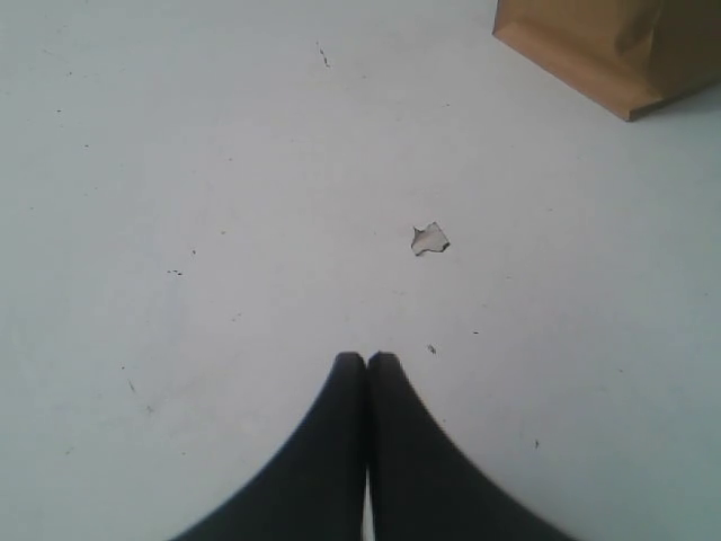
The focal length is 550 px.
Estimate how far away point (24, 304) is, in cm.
29.8
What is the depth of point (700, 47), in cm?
32.2
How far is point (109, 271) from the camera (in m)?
0.310
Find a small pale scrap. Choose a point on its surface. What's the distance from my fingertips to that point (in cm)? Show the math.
Where the fingertips would meet: at (366, 393), depth ≈ 12.0 cm
Small pale scrap: at (429, 239), depth ≈ 30.6 cm
Ahead = object depth - fingertip depth = 30.6 - 12.0 = 18.6 cm
Right of the fingertips ≈ 3.8 cm
Down from the fingertips ≈ -3.5 cm
Distance = √(ahead² + right² + down²) = √(18.6² + 3.8² + (-3.5)²) = 19.3 cm
